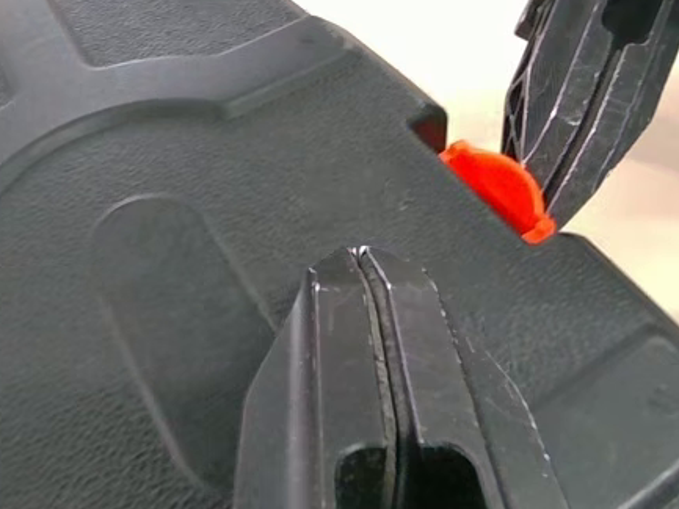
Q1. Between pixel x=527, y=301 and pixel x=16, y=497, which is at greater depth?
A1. pixel x=527, y=301

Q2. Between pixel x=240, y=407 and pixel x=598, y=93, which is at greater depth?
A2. pixel x=598, y=93

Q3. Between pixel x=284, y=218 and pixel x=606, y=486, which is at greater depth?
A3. pixel x=284, y=218

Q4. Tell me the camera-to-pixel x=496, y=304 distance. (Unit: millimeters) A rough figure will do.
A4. 103

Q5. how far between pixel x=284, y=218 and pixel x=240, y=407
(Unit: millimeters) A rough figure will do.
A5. 36

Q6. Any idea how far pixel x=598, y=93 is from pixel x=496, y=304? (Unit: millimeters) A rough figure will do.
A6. 62

